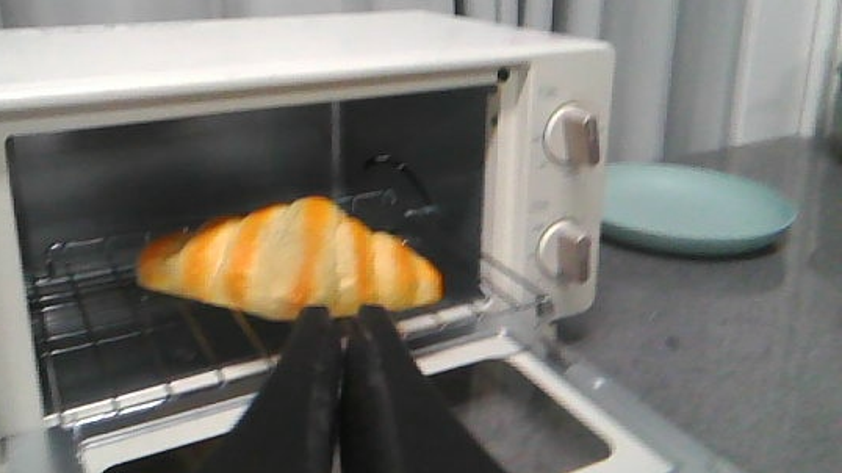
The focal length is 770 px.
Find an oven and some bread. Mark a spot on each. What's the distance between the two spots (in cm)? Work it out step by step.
Oven: pixel (360, 94), depth ≈ 38.0 cm
Bread: pixel (284, 259), depth ≈ 37.7 cm
Offset across the image ≈ 8.9 cm
Depth offset = 38.0 − 37.7 = 0.3 cm
Total distance = √(offset across the image² + depth offset²) = √(8.9² + 0.3²) = 8.9 cm
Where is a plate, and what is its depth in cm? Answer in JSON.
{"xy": [673, 209], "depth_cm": 73.1}
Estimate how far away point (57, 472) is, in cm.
34.2
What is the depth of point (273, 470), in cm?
7.1
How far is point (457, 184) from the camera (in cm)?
48.9
